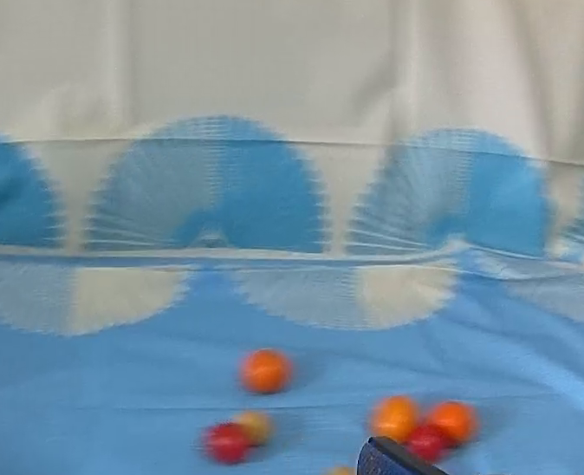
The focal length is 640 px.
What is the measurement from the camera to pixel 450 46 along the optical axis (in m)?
0.717

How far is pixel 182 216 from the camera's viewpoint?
2.310 ft

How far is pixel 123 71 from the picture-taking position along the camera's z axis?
0.657 m

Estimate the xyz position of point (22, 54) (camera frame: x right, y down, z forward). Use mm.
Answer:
(-278, -200, 628)

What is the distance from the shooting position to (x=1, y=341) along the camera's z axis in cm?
56.0

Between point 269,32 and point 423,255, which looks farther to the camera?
point 423,255

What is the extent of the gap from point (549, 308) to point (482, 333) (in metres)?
0.107

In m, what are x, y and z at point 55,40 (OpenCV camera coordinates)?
(-0.242, -0.214, 0.634)

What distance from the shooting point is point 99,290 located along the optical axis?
2.111ft

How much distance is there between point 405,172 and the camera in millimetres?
740

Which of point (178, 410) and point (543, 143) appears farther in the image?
point (543, 143)

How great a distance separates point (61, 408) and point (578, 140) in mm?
668

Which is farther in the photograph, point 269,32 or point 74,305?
point 269,32

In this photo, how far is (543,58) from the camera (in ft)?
2.400

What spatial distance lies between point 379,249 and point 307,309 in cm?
14.3

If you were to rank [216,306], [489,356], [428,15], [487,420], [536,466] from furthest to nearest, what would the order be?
[428,15]
[216,306]
[489,356]
[487,420]
[536,466]

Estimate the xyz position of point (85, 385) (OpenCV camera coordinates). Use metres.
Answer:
(-0.173, 0.125, 0.520)

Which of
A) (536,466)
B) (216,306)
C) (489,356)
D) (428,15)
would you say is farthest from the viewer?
(428,15)

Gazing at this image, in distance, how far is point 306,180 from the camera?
0.723m

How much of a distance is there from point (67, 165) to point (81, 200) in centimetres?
4.2

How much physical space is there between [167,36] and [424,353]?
0.411m

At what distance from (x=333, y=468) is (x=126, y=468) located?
0.490 feet

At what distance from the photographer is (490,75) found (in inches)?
28.46
